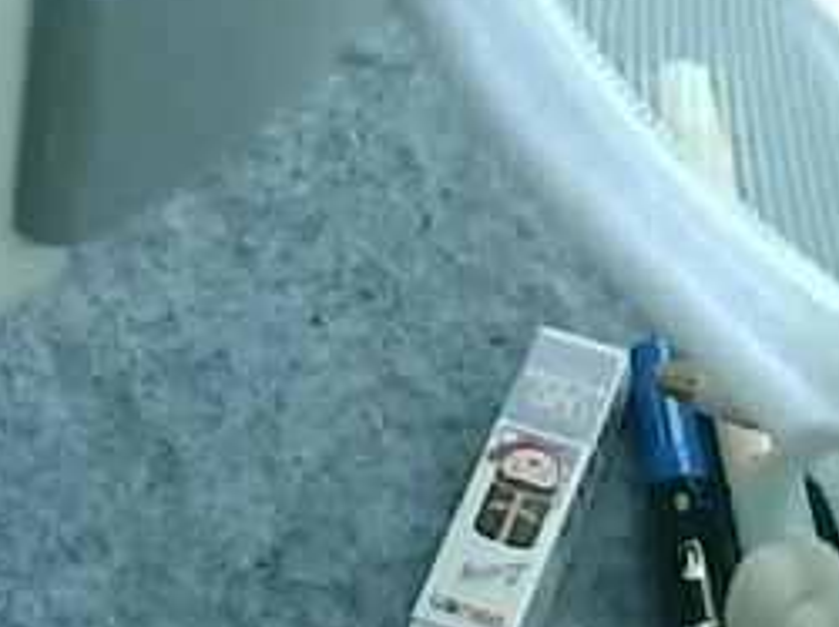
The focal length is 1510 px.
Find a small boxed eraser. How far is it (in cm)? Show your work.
Position in the image: (484, 605)
Opposite edges: (461, 499), (570, 542)
Size in pixels = √((570 - 461)² + (542 - 499)²) = 117 px
Real size ≈ 1.8 cm
Distance from the camera = focal length × real size / size in pixels = 1510 × 1.8 / 117 = 23.2 cm
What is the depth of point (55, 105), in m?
0.097
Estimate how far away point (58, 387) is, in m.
0.254
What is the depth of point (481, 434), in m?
0.248
